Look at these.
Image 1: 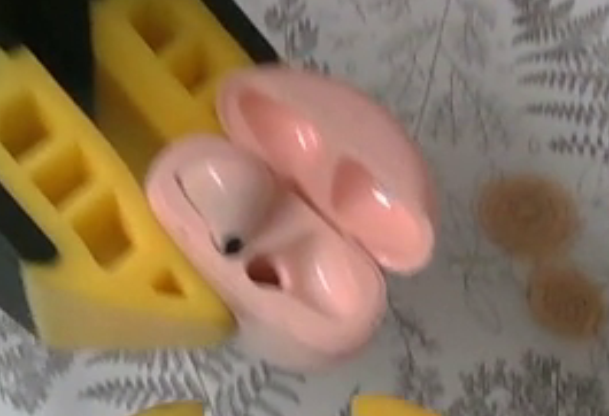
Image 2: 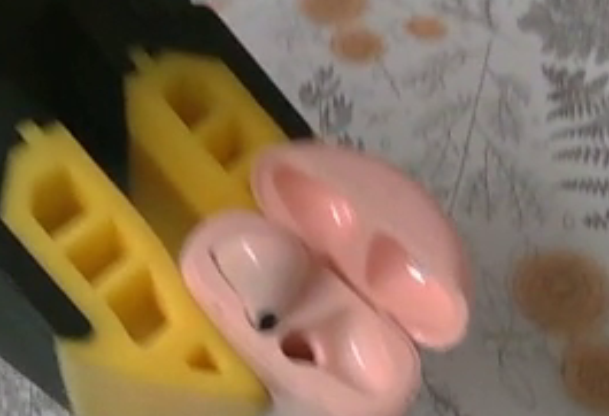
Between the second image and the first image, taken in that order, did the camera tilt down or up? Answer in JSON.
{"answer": "down"}
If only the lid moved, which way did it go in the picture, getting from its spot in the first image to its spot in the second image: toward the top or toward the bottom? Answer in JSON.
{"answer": "toward the bottom"}
